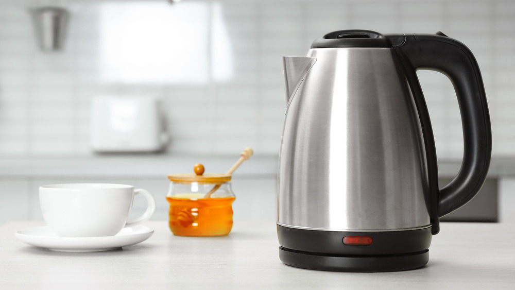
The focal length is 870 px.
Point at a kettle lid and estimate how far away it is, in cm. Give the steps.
Location: (352, 39)
Endpoints: (313, 41), (387, 39)
Span in pixels = √((387 − 313)² + (41 − 39)²) = 74 px
Real span ≈ 8.1 cm
Distance = focal length × real span ÷ span in pixels = 870 × 8.1 ÷ 74 = 95.2 cm
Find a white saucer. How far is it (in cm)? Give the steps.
Location: (83, 243)
Endpoints: (16, 237), (151, 235)
Span in pixels = √((151 − 16)² + (237 − 235)²) = 135 px
Real span ≈ 15.8 cm
Distance = focal length × real span ÷ span in pixels = 870 × 15.8 ÷ 135 = 101.8 cm
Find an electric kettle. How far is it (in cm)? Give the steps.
Location: (372, 151)
Endpoints: (332, 269), (411, 34)
Span in pixels = √((411 − 332)² + (269 − 34)²) = 248 px
Real span ≈ 26.3 cm
Distance = focal length × real span ÷ span in pixels = 870 × 26.3 ÷ 248 = 92.3 cm
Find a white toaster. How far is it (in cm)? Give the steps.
Location: (127, 124)
Endpoints: (91, 122), (164, 127)
Span in pixels = √((164 − 91)² + (127 − 122)²) = 73 px
Real span ≈ 23.1 cm
Distance = focal length × real span ÷ span in pixels = 870 × 23.1 ÷ 73 = 275.3 cm
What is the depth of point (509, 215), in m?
2.361
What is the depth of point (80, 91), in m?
3.057
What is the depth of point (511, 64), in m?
3.007
